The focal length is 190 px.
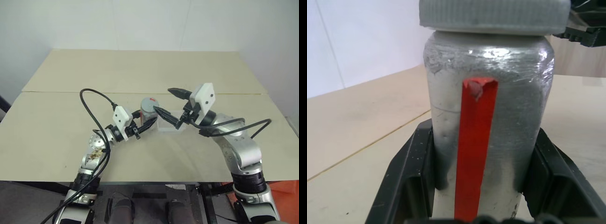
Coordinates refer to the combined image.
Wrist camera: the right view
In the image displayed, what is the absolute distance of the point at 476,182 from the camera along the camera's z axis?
65mm

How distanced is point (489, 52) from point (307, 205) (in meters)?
0.24

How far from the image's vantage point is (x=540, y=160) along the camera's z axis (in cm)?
6.3

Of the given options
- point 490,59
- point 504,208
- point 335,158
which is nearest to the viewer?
point 490,59

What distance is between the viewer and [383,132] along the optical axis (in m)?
0.33

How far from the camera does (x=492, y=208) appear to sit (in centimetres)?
7.4

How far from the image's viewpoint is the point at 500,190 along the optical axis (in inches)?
2.76

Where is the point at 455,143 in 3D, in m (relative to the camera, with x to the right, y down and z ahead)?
(-0.001, 0.011, 0.064)

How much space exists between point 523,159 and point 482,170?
15 mm

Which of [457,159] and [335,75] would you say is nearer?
[457,159]

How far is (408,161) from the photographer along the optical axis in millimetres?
62

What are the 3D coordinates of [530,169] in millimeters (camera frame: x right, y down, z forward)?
(28, 23, 70)

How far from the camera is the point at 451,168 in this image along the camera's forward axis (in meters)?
0.07

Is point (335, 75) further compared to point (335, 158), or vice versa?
point (335, 75)

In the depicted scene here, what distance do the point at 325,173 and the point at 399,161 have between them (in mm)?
241

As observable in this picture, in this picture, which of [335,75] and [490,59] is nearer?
[490,59]

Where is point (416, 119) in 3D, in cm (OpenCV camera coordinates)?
(-8.2, 1.7, 36.6)

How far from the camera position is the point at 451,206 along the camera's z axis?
7.7 centimetres

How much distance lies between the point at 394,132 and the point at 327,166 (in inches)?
4.25

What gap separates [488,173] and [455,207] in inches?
0.79

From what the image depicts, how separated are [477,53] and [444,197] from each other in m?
0.06

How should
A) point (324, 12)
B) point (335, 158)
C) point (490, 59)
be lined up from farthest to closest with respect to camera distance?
point (324, 12)
point (335, 158)
point (490, 59)

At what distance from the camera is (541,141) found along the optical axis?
2.77 inches
